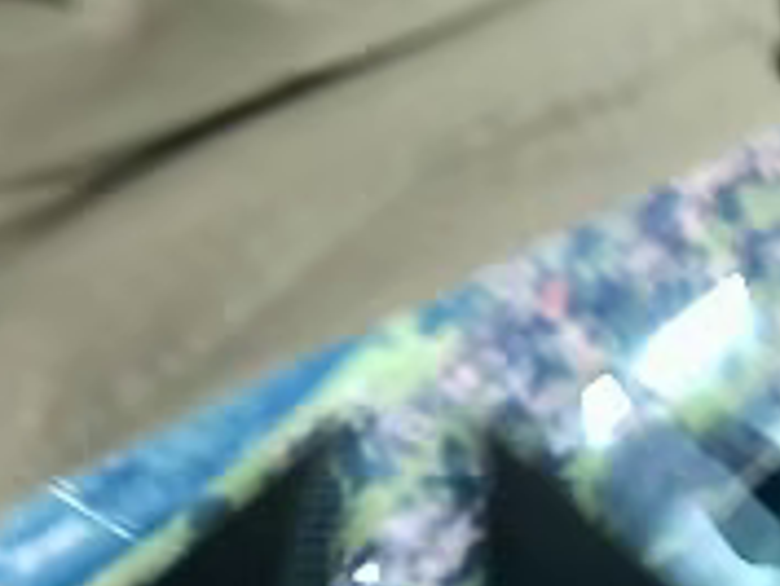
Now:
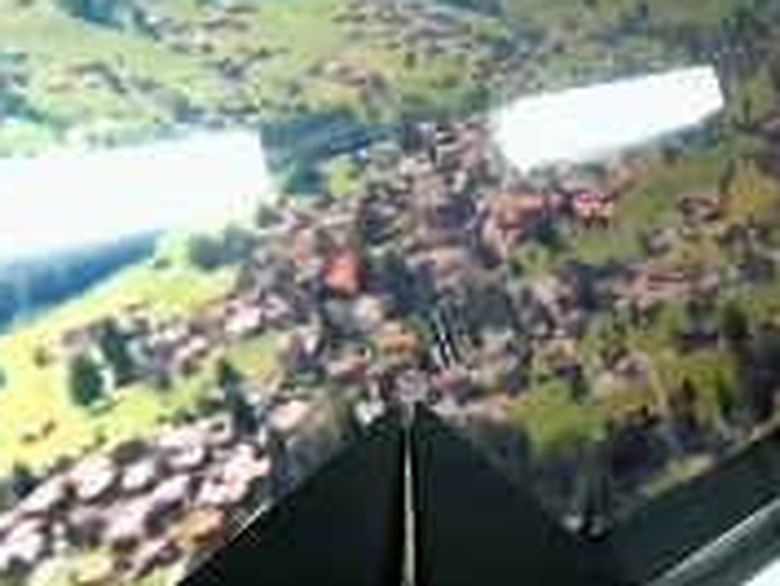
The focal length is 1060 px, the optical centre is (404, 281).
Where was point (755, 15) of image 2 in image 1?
out of view
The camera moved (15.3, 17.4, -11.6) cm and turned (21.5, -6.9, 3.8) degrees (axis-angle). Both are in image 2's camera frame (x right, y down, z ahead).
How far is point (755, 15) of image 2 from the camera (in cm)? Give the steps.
Match in image 1: out of view, so can't triangulate
Depth by eye ≈ 78.4 cm
